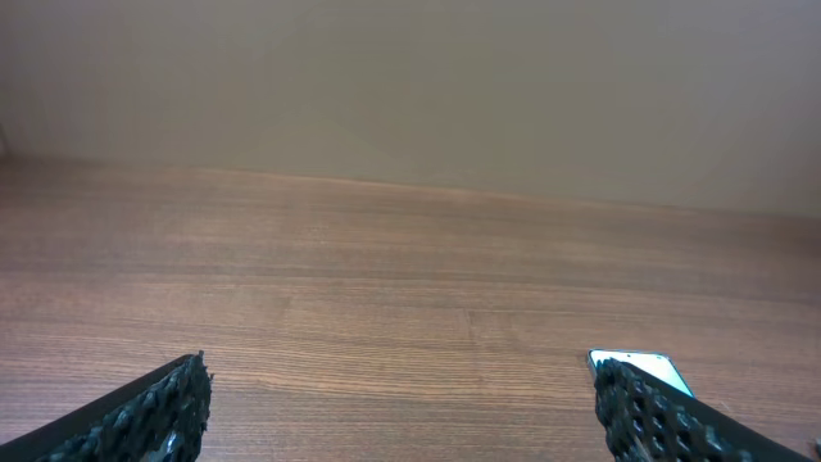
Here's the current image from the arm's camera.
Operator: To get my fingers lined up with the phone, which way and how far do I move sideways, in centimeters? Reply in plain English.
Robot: It's 20.0 cm right.
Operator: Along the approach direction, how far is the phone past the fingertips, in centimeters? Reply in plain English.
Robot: Still 19.4 cm.
